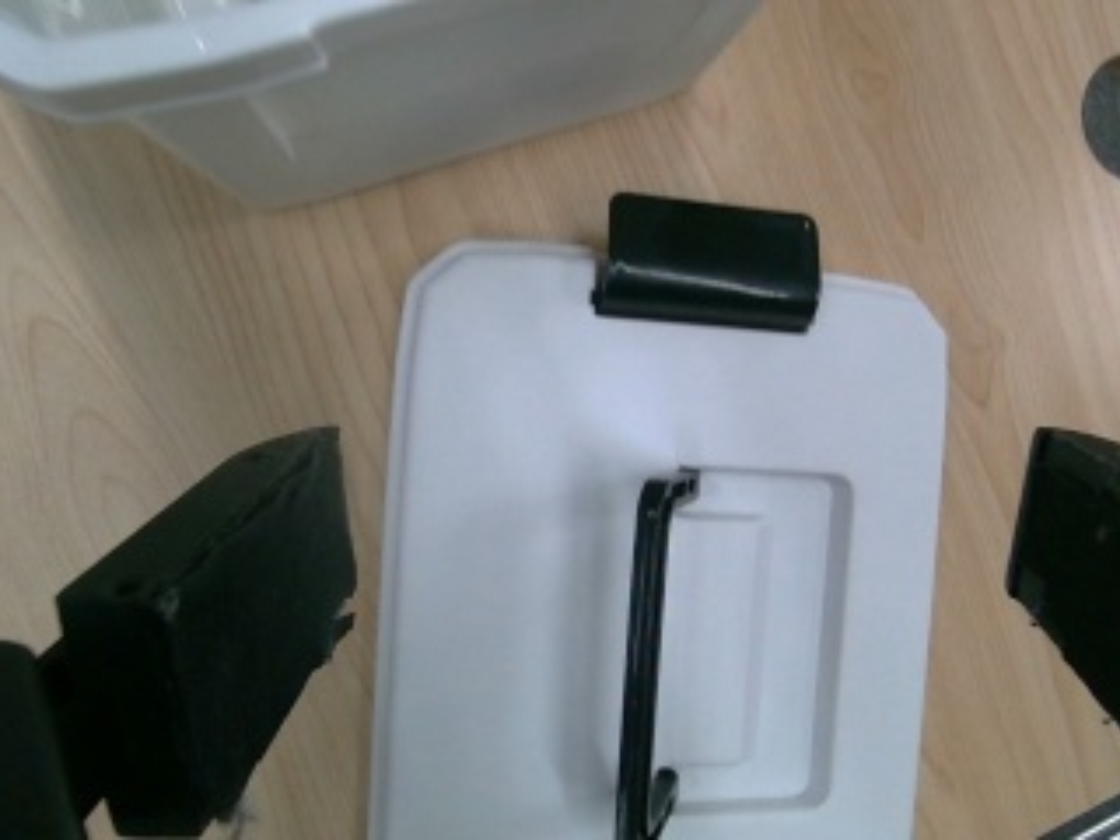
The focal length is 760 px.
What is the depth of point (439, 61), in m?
0.15
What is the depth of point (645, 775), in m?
0.20
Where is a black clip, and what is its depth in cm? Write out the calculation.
Pixel: (708, 264)
Edges: (606, 253), (816, 272)
Apparent size = √((816 − 606)² + (272 − 253)²) = 211 px
True size ≈ 6.3 cm
Distance = focal length × true size / apparent size = 760 × 6.3 / 211 = 22.7 cm
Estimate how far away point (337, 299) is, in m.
0.24
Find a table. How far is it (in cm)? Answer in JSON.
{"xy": [68, 351], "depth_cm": 22.6}
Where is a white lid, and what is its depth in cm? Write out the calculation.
Pixel: (523, 579)
Edges: (387, 536), (932, 572)
Apparent size = √((932 − 387)² + (572 − 536)²) = 546 px
True size ≈ 17.5 cm
Distance = focal length × true size / apparent size = 760 × 17.5 / 546 = 24.4 cm
